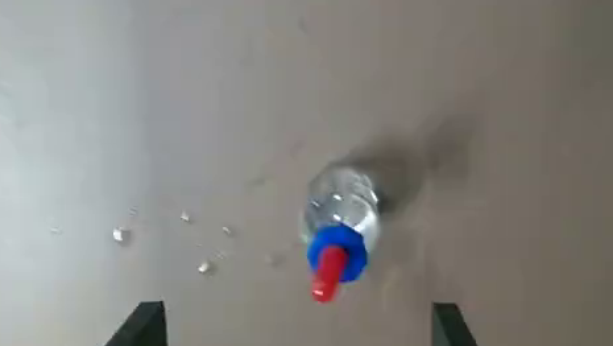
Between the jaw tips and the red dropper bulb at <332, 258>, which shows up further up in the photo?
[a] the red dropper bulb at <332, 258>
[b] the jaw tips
a
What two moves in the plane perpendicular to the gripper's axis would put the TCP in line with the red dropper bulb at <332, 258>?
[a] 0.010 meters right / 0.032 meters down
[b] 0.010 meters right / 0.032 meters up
a
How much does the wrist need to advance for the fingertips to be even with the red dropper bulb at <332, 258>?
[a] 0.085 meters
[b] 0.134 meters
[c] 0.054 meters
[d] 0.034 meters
b
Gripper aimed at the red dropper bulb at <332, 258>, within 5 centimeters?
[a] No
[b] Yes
b
